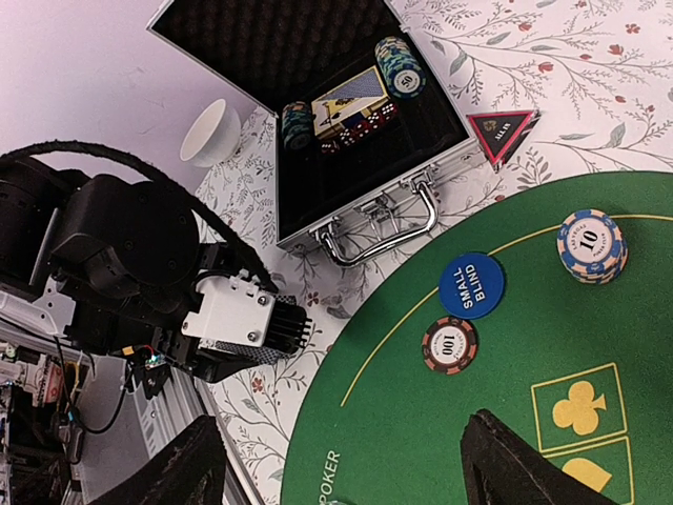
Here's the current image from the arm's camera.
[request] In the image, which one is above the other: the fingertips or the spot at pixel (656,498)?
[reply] the fingertips
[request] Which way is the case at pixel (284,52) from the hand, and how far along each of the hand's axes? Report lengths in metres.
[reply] 0.063 left, then 0.139 up, then 0.376 forward
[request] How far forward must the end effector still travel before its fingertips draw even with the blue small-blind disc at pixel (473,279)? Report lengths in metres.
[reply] 0.143
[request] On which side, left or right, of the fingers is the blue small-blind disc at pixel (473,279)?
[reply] right
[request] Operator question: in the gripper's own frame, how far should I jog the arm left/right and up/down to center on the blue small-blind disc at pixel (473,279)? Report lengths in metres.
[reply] 0.094 right, then 0.032 down
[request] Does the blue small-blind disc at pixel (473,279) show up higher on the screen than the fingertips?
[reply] yes
